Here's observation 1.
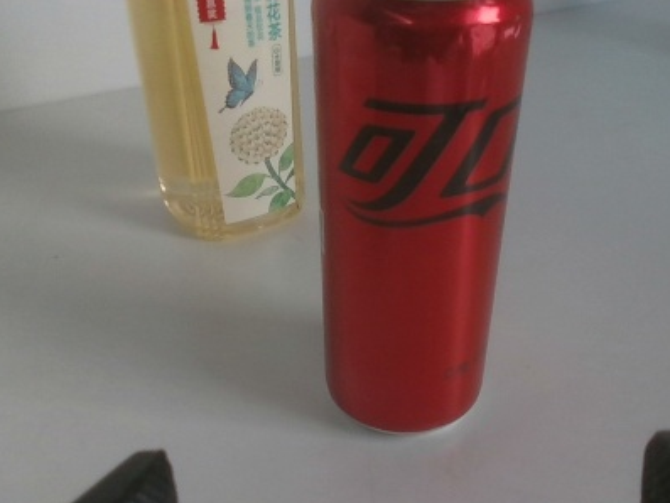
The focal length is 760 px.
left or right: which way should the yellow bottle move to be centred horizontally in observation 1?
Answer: right
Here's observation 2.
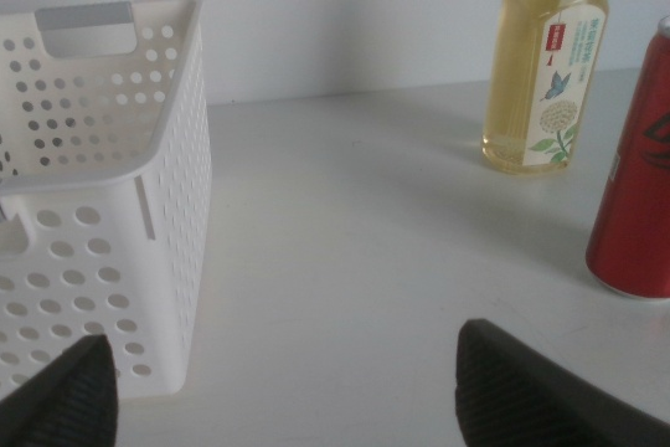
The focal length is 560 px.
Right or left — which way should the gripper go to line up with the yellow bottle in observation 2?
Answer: right
